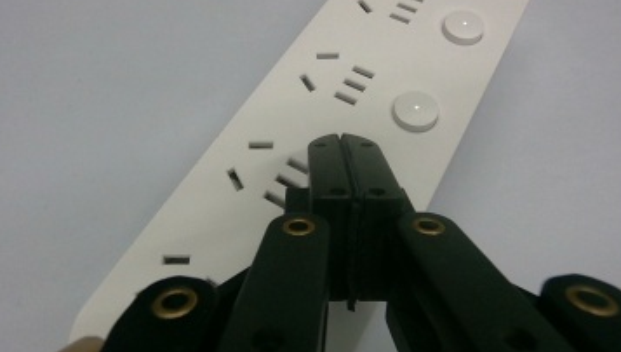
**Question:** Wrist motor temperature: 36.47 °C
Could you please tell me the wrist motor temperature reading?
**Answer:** The wrist motor temperature reading is 36.47 °C.

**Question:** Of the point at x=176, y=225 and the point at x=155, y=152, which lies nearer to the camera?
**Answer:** the point at x=176, y=225

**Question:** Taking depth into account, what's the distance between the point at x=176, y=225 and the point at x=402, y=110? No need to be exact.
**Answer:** around 8 cm

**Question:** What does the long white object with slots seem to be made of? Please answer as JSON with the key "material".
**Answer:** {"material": "plastic"}

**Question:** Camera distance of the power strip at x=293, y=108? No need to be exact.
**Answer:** around 13 cm

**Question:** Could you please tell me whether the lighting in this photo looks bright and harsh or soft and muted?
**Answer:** The lighting looks soft and rather muted.

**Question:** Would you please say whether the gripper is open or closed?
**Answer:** The gripper is closed, with its two fingertips together.

